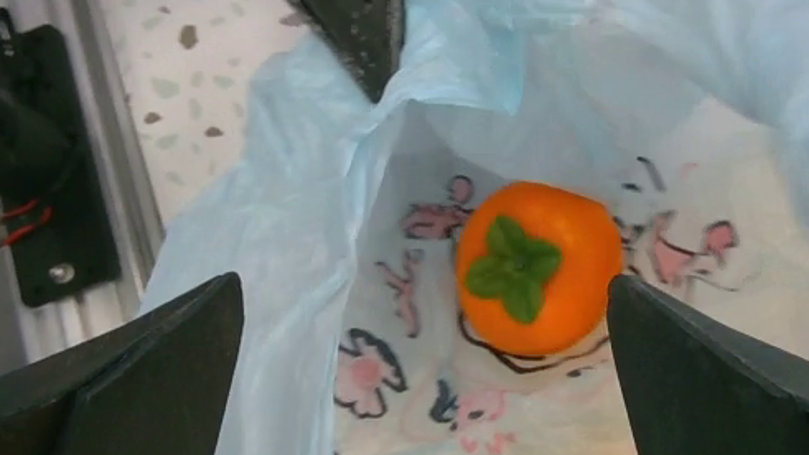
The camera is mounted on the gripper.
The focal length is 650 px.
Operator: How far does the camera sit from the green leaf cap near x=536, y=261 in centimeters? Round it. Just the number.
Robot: 30
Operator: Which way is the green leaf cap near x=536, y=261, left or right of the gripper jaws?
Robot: right
